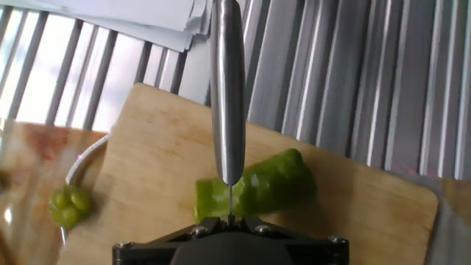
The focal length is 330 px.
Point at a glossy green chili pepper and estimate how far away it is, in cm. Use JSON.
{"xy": [71, 201], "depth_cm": 30.6}
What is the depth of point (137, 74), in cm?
36.4
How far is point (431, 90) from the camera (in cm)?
37.9
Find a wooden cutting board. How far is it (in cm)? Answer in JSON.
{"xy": [373, 209], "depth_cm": 33.9}
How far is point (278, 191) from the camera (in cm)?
29.8
